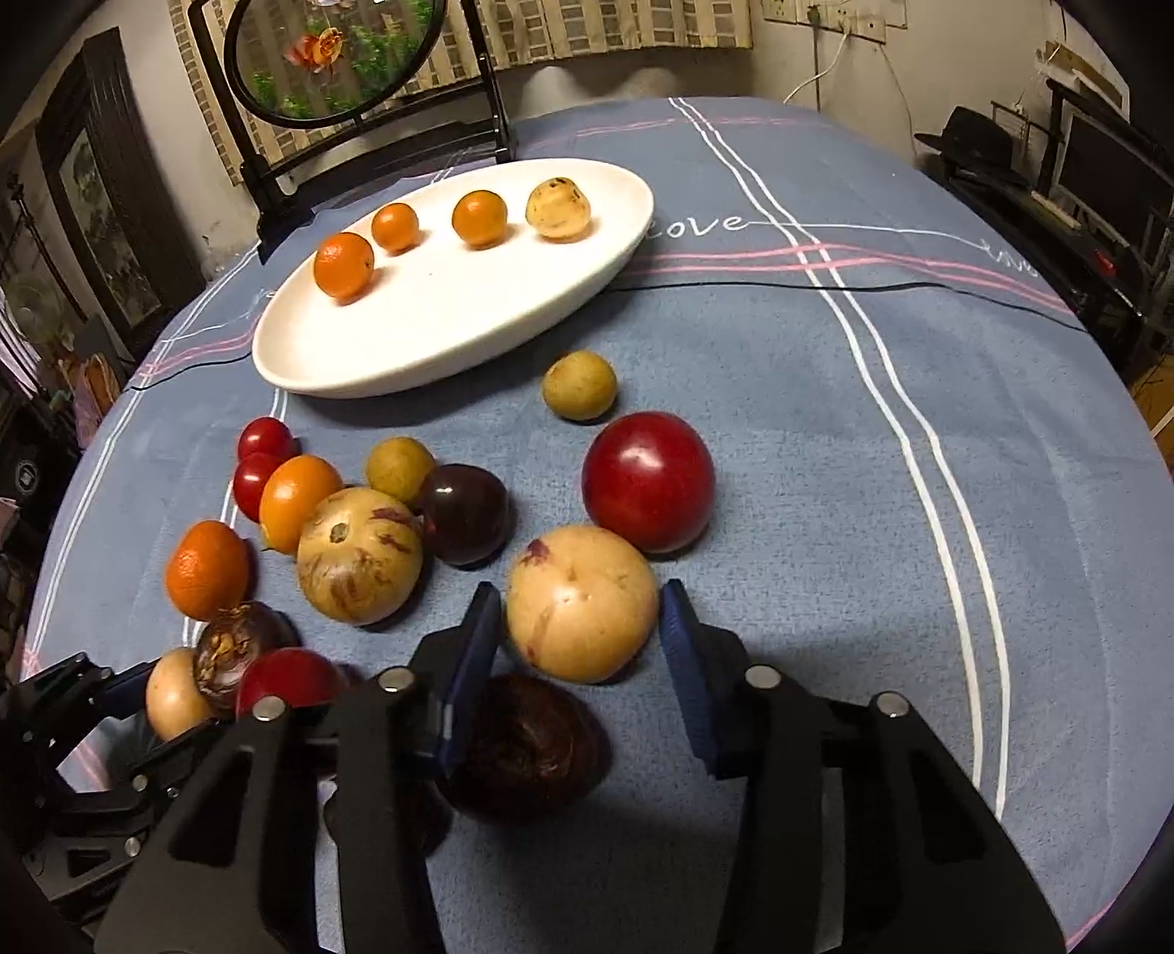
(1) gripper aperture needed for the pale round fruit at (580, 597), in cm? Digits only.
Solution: 3.8
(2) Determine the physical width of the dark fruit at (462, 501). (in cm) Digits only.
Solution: 2.7
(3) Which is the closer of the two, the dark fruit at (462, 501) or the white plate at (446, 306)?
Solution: dark fruit
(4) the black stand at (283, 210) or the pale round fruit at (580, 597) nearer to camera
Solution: pale round fruit
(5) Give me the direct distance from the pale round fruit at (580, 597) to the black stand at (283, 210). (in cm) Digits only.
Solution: 67.1
